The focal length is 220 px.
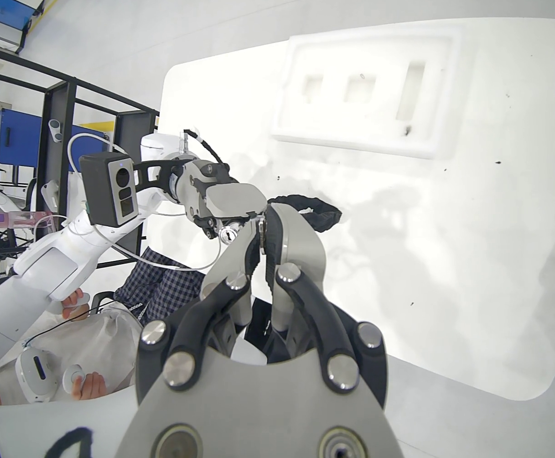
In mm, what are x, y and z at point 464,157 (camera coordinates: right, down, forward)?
(301, -114, 337)

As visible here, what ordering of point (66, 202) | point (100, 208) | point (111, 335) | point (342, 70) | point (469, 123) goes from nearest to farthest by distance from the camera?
point (100, 208)
point (469, 123)
point (342, 70)
point (111, 335)
point (66, 202)

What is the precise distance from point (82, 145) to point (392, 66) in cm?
238.8

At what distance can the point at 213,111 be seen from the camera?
1.852 feet

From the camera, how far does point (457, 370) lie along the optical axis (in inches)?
14.06

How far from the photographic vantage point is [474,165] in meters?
0.332

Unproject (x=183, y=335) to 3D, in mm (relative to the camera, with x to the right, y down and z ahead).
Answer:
(-28, 31, 63)

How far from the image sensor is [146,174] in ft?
0.851

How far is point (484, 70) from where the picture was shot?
0.311 m

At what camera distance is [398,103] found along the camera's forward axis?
1.144 ft

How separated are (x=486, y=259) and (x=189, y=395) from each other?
44.9 cm

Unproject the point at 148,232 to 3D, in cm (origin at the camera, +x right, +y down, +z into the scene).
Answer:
(-44.0, 1.4, 72.0)

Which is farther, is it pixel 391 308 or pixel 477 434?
pixel 477 434

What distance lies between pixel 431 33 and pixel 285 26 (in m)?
1.130

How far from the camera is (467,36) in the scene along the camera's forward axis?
312 millimetres

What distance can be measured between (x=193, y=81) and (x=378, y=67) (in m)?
0.500

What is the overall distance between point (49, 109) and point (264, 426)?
1.444 metres

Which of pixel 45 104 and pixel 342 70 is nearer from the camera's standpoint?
pixel 342 70

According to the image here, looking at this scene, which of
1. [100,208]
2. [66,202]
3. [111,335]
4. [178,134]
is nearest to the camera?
[100,208]

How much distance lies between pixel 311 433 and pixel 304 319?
0.101ft

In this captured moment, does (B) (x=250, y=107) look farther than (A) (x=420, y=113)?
Yes

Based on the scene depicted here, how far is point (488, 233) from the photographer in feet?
1.082

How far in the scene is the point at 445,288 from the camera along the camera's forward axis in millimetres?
362
